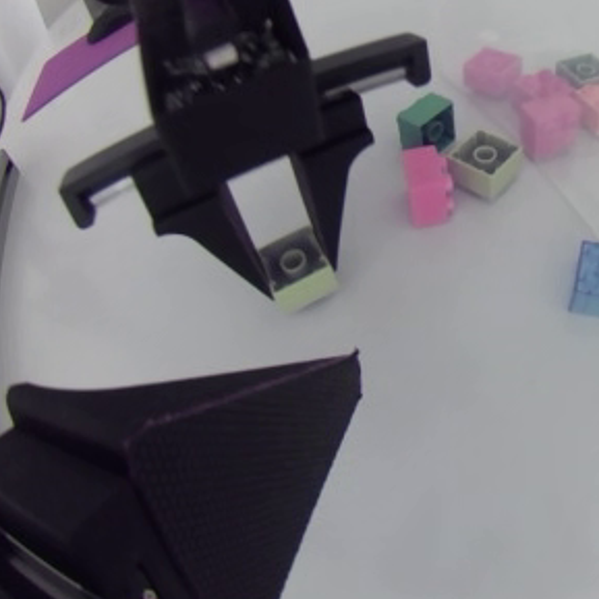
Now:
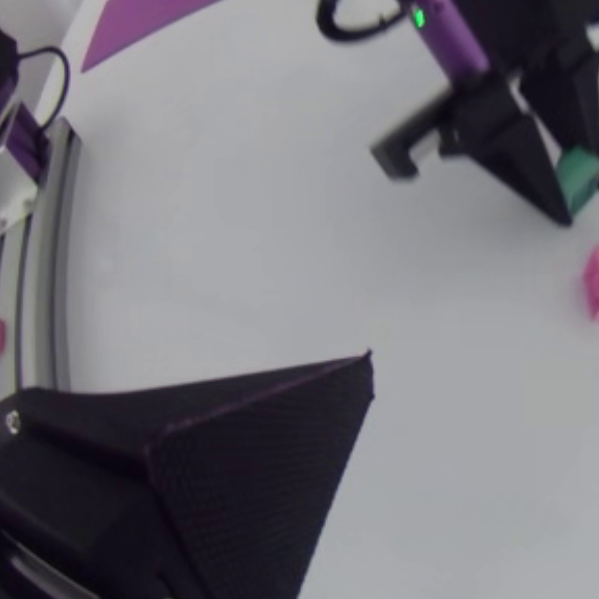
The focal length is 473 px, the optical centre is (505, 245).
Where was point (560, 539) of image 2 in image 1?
[384, 447]
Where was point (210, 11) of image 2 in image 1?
[126, 56]
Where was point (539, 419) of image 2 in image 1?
[360, 322]
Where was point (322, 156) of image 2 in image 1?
hidden
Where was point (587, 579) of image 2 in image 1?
[419, 494]
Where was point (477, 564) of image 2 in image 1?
hidden
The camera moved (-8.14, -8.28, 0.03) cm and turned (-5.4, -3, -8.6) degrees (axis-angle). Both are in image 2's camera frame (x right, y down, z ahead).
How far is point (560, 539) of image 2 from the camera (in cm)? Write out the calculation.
Match in image 1: (384, 447)
Lens distortion: too large to triangulate
Depth ≈ 19.9 cm
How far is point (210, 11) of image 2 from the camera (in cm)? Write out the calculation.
Match in image 1: (126, 56)
Lens distortion: too large to triangulate
Depth ≈ 42.7 cm
